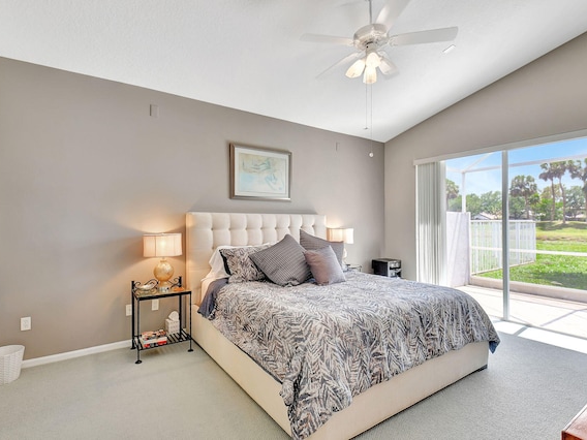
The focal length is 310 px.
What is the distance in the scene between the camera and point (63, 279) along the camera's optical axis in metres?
2.95

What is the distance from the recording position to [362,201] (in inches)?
215

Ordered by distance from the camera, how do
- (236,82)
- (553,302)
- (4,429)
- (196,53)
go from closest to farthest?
(4,429)
(196,53)
(236,82)
(553,302)

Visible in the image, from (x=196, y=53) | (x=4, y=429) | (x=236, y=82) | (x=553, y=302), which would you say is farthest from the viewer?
(x=553, y=302)

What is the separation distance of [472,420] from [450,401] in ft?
0.77

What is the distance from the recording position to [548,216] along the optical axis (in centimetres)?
412

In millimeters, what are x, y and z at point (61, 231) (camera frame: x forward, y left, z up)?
(2945, 2266, -116)

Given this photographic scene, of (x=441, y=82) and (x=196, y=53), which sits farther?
(x=441, y=82)

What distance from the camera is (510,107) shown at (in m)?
4.10

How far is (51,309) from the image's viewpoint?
2.90 meters

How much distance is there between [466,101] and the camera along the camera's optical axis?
455cm

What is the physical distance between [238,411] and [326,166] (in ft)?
12.0

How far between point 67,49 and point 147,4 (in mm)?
951

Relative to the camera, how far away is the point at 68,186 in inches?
118

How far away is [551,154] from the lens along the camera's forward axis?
4018 millimetres

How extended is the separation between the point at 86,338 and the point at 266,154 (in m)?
2.95

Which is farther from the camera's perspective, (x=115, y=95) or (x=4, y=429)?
(x=115, y=95)

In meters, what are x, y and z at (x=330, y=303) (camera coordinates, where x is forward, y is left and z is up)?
(2.36, -0.27, -0.63)

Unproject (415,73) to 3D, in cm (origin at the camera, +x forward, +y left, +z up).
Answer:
(377, -146, 175)

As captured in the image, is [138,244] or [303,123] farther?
[303,123]

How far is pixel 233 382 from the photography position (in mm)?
2605

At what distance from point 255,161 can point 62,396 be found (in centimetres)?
309

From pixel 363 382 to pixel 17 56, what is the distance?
12.9ft
